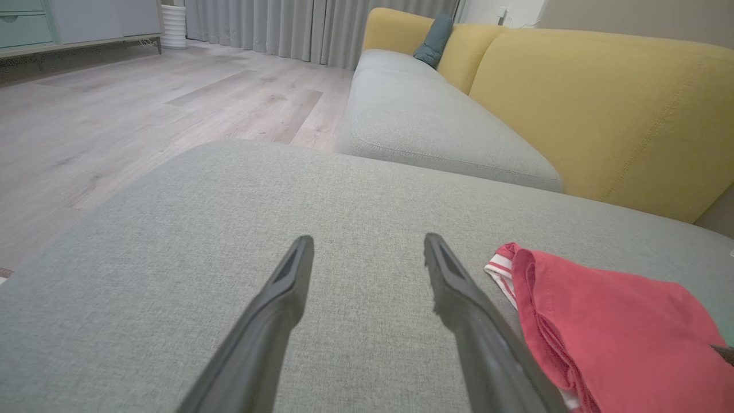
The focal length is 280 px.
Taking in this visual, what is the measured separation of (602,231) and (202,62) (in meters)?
3.03

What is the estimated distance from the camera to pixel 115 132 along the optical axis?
112.9cm

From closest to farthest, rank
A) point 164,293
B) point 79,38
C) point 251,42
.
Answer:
point 164,293 < point 79,38 < point 251,42

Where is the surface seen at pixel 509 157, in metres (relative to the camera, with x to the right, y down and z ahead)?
(0.343, -0.148, 0.669)

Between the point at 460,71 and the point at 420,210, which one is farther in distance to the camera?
the point at 460,71

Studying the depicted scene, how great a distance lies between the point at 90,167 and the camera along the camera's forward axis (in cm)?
90.7

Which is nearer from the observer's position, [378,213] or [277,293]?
[277,293]

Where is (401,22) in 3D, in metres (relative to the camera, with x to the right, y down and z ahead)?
(0.299, -1.711, 2.394)

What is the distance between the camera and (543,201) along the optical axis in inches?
16.63

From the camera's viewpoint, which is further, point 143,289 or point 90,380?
point 143,289

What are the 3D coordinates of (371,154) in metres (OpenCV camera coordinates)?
(0.010, -0.143, 0.625)

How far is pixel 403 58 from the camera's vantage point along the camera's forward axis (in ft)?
6.79

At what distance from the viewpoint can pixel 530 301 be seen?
0.673ft

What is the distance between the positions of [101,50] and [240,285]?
10.529ft

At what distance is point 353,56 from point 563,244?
369.4cm

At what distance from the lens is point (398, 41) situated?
246.7 cm

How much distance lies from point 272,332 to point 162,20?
3.33 m

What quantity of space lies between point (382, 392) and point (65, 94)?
2.10 meters

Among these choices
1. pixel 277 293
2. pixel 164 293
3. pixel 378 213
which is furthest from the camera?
pixel 378 213

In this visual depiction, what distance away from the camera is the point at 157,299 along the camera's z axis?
194 millimetres

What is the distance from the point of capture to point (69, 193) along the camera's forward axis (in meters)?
0.79

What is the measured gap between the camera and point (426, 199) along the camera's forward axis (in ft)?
1.16

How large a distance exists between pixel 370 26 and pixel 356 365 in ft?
9.68
